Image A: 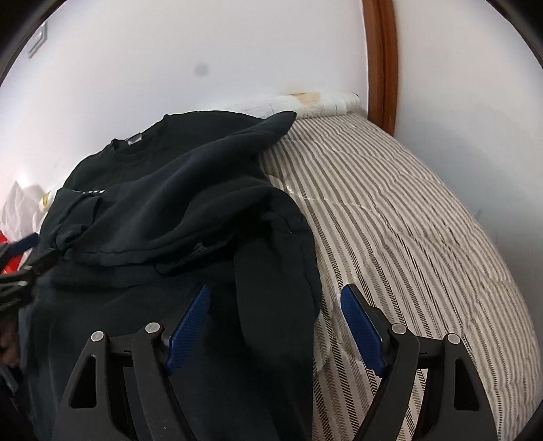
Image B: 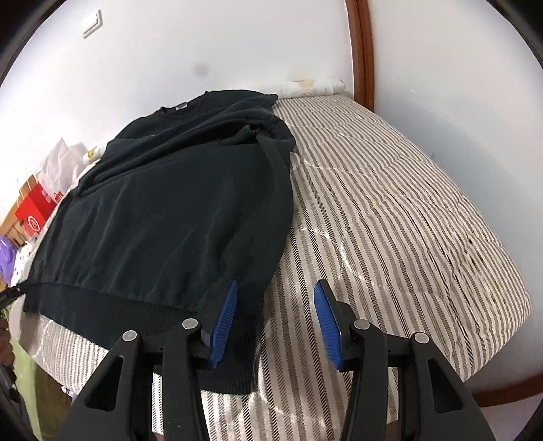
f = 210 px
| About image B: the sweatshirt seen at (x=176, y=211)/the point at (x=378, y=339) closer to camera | The point at (x=378, y=339). |
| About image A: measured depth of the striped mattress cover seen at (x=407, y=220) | 17.4 centimetres. |
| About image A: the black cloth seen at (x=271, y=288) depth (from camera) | 12.9 centimetres. |
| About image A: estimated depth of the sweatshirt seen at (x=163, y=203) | 14.1 centimetres. |
